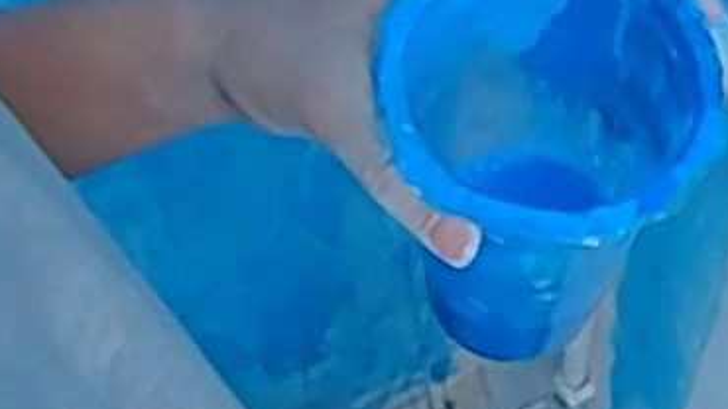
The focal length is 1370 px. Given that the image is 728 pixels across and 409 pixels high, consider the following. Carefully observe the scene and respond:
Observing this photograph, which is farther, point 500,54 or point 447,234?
point 500,54

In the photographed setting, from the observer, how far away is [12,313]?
11.78 inches

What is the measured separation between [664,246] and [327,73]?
0.539 m

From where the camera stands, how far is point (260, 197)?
1276 millimetres

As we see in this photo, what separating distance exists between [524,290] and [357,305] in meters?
1.059

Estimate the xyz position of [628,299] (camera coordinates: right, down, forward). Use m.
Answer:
(0.198, 0.071, 1.016)

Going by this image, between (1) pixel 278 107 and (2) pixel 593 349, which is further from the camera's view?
(2) pixel 593 349

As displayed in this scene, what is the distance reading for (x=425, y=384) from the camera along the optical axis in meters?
1.829

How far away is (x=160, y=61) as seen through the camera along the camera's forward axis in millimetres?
427

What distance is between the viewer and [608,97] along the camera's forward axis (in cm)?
42.7

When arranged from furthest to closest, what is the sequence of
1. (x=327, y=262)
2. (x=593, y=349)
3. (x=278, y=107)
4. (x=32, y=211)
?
(x=327, y=262)
(x=593, y=349)
(x=278, y=107)
(x=32, y=211)

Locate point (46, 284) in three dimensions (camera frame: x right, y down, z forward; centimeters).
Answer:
(-7.3, 1.8, 31.9)

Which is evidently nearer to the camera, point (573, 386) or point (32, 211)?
point (32, 211)

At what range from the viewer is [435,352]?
66.52 inches

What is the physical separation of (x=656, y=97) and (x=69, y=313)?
181 millimetres

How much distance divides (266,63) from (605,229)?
110 millimetres

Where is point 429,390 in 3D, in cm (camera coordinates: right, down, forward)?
(8.9, 25.1, 183.8)

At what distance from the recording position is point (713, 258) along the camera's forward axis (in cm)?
81.0

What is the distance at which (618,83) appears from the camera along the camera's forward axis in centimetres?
41.8

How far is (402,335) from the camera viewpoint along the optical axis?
5.440 ft

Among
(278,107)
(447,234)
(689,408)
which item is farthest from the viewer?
(689,408)

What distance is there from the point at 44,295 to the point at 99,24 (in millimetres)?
135

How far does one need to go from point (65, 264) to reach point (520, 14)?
0.155 m
